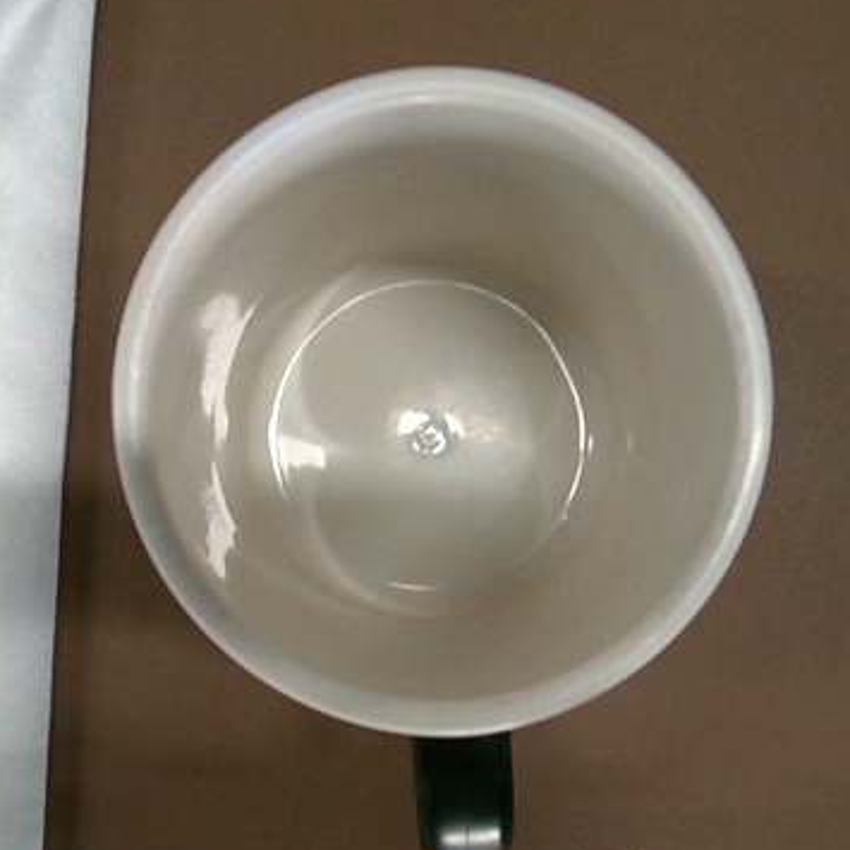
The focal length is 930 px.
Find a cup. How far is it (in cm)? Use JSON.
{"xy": [441, 353], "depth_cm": 19.5}
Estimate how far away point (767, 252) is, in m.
0.208
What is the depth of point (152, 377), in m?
0.146
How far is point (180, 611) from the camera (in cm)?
20.8
